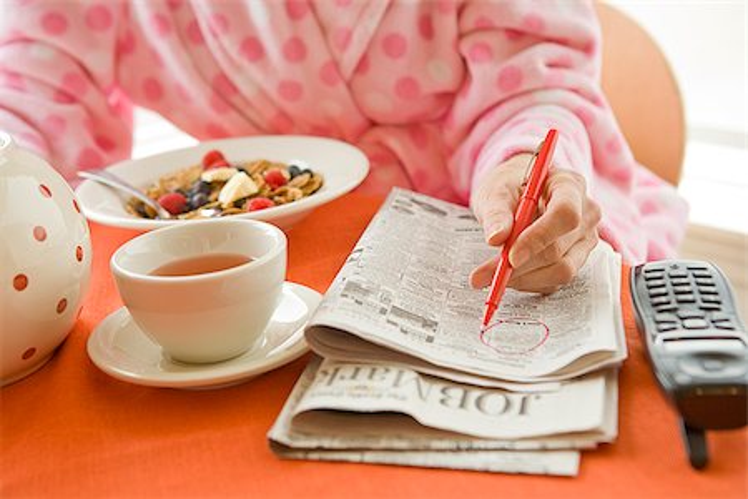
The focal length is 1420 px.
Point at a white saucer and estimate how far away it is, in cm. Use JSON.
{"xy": [168, 373], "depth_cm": 89.4}
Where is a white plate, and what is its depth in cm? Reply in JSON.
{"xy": [245, 148], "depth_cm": 130.0}
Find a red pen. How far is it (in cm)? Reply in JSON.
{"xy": [521, 218], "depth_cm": 94.6}
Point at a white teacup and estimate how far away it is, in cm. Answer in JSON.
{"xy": [201, 286], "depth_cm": 86.0}
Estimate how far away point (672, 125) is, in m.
1.500
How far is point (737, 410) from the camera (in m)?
0.782
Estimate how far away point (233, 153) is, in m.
1.293
